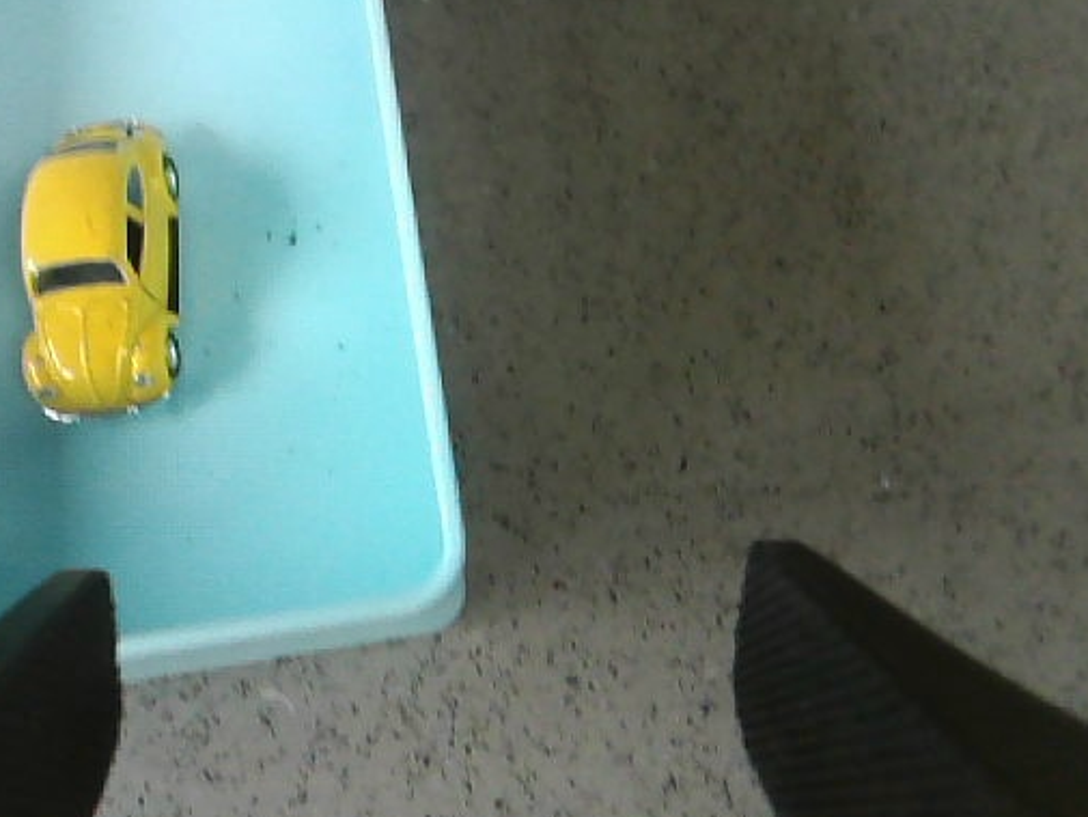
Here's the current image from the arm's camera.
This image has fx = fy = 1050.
After a quarter turn to the right, which edge would the blue box at pixel (x=270, y=514) be closer to, the top or bottom?
Options: bottom | top
Answer: top
Would a gripper entering from the right border of the photo reach the blue box at pixel (x=270, y=514) sooner than one entering from the left border?
Options: no | yes
Answer: no
